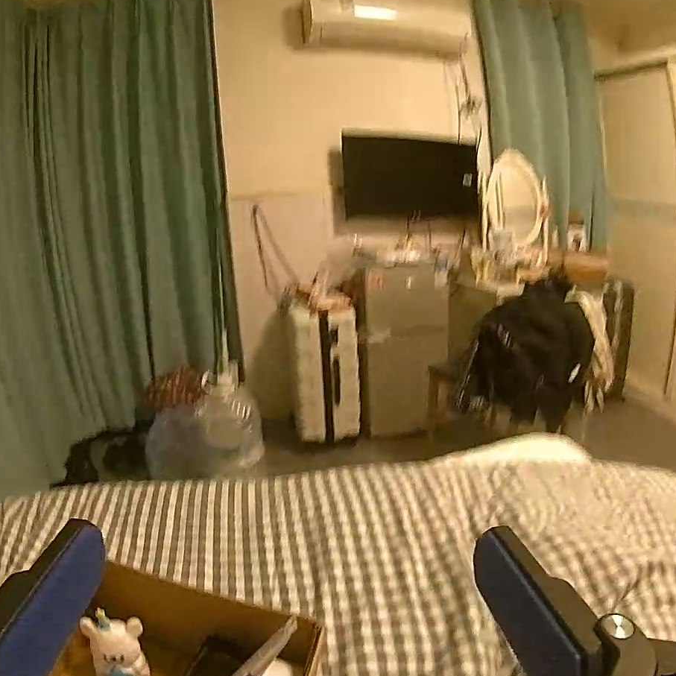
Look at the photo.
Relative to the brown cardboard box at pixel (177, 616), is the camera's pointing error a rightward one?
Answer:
Yes
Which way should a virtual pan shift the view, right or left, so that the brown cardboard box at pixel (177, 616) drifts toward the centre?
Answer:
Left
